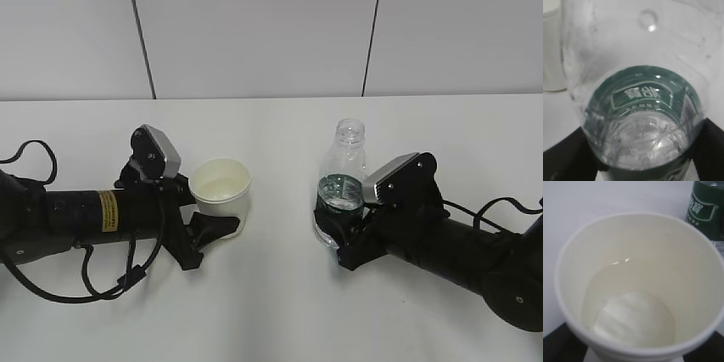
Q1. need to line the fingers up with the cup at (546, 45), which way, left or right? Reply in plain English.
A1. Should be left.

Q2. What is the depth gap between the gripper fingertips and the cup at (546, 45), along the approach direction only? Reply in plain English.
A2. 69 millimeters forward.

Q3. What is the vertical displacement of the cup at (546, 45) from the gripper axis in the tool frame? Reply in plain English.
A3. You need 36 millimeters up.

